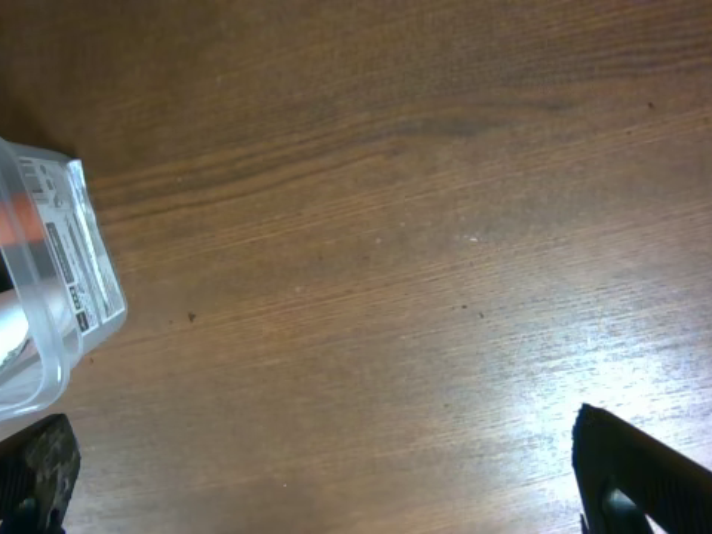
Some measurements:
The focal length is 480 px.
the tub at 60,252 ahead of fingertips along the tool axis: 0.14 m
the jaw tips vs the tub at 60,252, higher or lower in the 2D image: lower
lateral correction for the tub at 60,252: left
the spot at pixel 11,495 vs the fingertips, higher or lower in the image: lower
